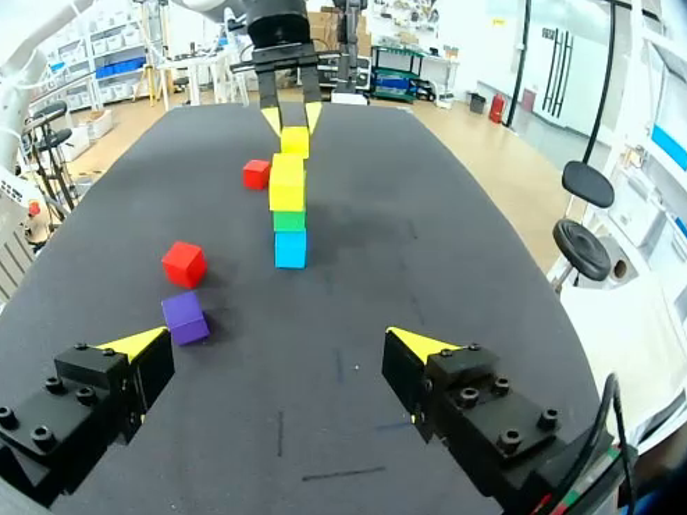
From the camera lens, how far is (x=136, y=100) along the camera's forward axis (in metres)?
3.078

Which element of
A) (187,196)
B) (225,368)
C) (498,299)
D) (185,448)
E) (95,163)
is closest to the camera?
(185,448)

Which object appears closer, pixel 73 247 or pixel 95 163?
pixel 73 247

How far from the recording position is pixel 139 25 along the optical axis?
234.0 cm

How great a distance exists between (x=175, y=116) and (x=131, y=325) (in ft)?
1.984

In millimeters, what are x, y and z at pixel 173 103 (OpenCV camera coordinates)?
(-2004, -1859, 2757)

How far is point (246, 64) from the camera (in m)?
0.280

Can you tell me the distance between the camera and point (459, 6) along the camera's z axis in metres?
3.108

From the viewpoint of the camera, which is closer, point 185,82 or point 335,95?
point 335,95

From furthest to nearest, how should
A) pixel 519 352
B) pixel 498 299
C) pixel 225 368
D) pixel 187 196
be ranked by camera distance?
pixel 187 196, pixel 498 299, pixel 519 352, pixel 225 368

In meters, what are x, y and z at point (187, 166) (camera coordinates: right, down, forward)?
(-0.253, -0.148, 0.415)

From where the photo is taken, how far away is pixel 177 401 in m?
0.178

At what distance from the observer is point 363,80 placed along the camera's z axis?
327.5 cm

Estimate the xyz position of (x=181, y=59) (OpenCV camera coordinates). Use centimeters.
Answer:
(-120.7, -155.4, 164.9)

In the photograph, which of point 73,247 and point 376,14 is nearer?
point 73,247

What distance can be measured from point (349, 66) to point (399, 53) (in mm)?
1694

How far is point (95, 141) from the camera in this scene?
2.088 m

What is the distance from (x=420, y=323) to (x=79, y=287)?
1.162 feet

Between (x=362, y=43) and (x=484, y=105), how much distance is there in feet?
7.666

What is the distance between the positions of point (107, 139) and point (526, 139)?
5.356 m

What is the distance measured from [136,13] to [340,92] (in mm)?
3274

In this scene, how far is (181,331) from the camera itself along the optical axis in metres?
0.199

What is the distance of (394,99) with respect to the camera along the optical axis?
3638 millimetres
